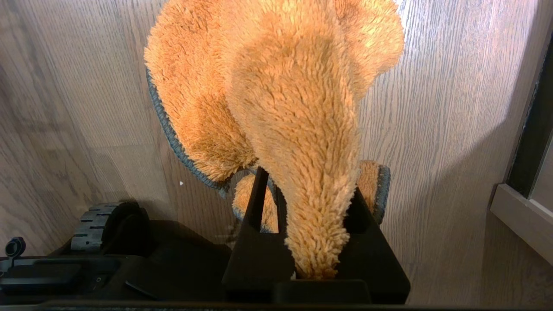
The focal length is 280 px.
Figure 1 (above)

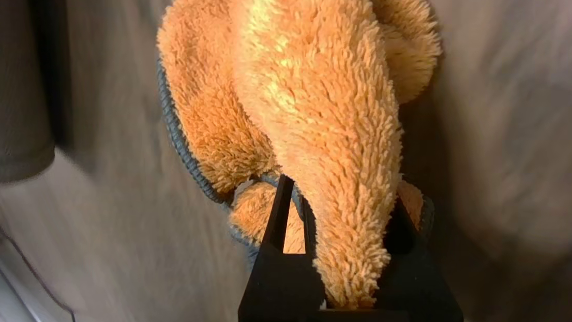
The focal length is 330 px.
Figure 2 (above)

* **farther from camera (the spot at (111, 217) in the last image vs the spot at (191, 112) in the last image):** The spot at (111, 217) in the last image.
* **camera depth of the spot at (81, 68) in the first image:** 43.9 centimeters.
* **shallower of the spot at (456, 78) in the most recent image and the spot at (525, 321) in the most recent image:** The spot at (456, 78) in the most recent image.
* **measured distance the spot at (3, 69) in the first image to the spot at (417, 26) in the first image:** 64.8 centimeters.
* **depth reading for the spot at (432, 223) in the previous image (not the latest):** 51.6 centimeters.
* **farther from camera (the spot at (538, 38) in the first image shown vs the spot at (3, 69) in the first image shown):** The spot at (3, 69) in the first image shown.
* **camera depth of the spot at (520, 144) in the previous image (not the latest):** 44.4 centimeters.
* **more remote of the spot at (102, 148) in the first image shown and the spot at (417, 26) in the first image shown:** The spot at (102, 148) in the first image shown.
